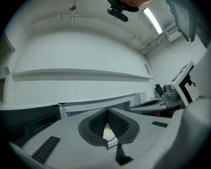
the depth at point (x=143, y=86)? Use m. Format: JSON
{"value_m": 1.69}
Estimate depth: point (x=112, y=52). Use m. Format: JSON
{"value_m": 1.20}
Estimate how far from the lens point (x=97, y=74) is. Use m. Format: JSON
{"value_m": 1.03}
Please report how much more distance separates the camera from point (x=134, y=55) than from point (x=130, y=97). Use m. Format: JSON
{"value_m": 1.54}
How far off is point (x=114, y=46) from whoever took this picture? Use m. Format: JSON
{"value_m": 1.33}
